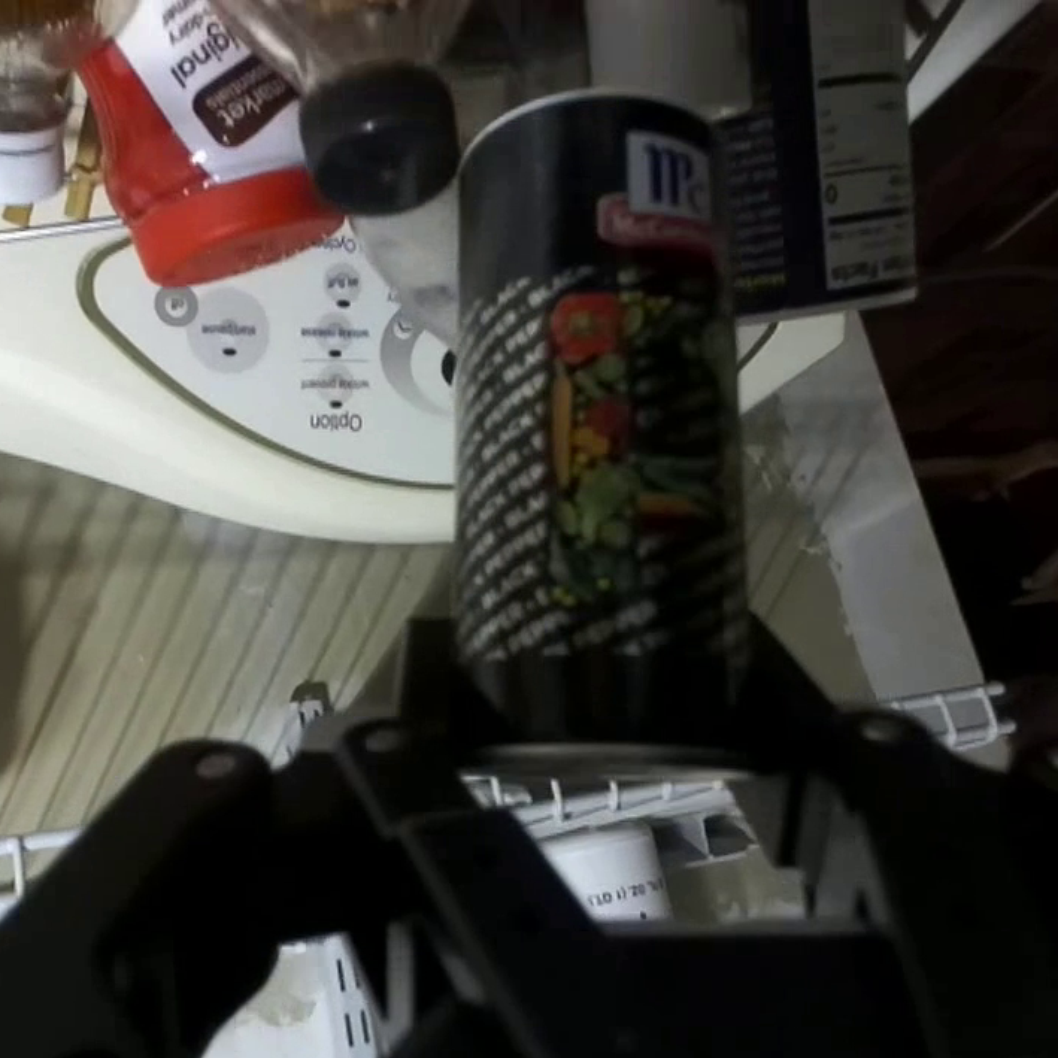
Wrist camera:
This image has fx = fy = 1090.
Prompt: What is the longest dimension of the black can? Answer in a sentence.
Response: I'd guess 92 mm.

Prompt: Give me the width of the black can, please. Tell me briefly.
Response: Roughly 38 mm.

